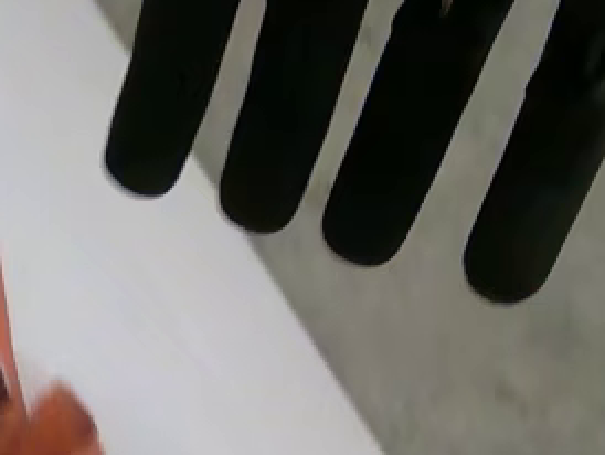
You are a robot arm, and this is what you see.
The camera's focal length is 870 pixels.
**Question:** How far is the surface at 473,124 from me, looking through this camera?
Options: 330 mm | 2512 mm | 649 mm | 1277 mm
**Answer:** 649 mm

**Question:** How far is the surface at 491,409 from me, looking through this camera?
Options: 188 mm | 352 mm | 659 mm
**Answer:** 659 mm

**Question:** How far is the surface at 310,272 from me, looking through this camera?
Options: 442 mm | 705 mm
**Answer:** 705 mm

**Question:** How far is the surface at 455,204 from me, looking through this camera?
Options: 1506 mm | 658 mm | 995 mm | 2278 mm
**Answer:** 658 mm

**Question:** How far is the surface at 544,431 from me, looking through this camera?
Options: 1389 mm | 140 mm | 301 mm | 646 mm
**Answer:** 646 mm

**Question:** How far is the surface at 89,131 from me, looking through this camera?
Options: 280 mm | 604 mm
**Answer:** 604 mm

